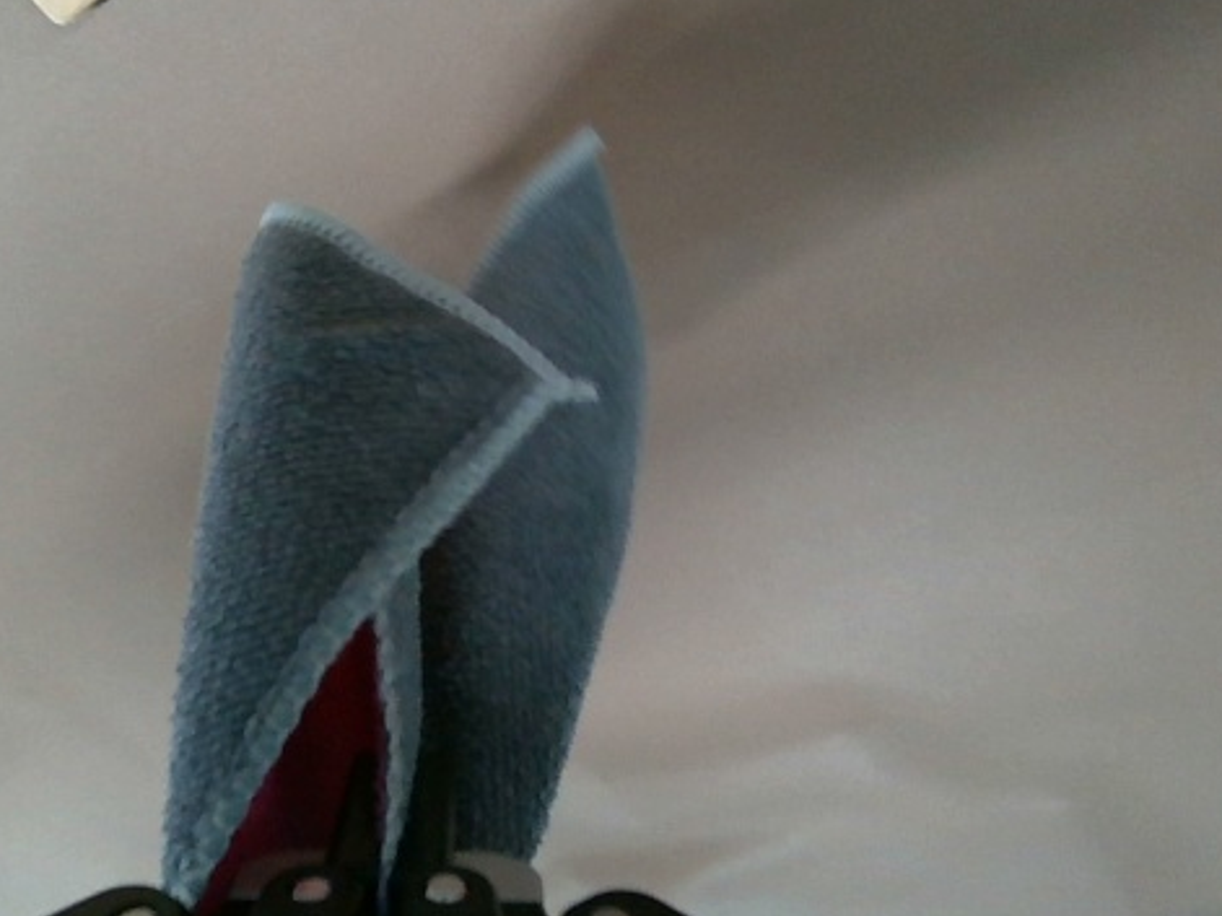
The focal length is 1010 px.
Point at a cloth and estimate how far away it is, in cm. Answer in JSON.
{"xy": [413, 520], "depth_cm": 16.4}
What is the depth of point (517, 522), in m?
0.189
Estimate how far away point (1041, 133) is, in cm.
33.9
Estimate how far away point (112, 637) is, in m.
0.642
